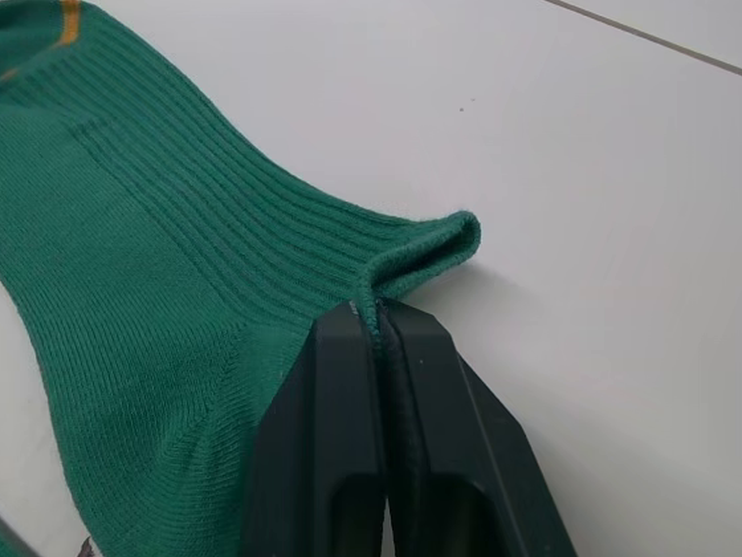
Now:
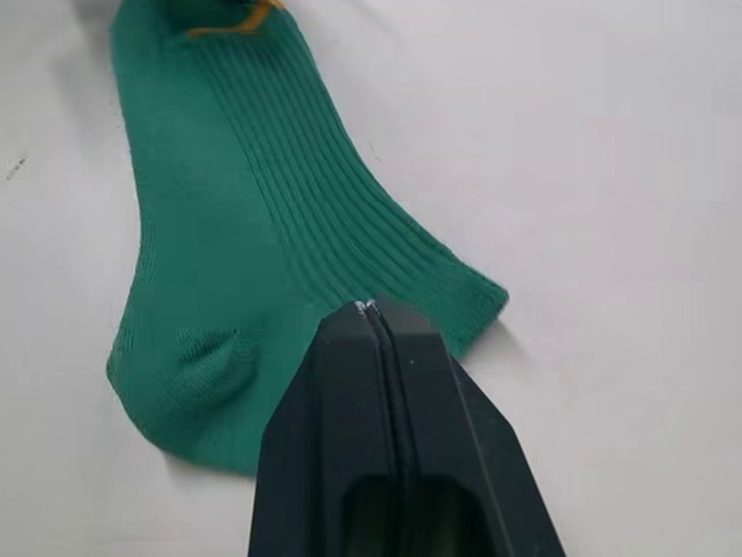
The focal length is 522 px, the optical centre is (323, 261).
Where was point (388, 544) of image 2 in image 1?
on the gripper
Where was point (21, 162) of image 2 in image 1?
out of view
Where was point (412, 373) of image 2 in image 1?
on the gripper
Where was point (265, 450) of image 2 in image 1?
on the gripper
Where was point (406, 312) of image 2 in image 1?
on the gripper
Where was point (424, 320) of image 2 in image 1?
on the gripper
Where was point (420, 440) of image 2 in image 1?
on the gripper
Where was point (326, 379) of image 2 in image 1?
on the gripper
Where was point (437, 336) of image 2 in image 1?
on the gripper
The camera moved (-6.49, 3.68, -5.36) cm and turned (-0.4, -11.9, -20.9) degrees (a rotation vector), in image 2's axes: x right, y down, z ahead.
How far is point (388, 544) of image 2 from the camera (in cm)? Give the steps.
Same point in image 1: it moves with the camera, so can't triangulate
Depth ~ 6.1 cm
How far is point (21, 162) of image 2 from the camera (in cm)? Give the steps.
Same point in image 1: out of view, so can't triangulate
Depth ~ 18.6 cm
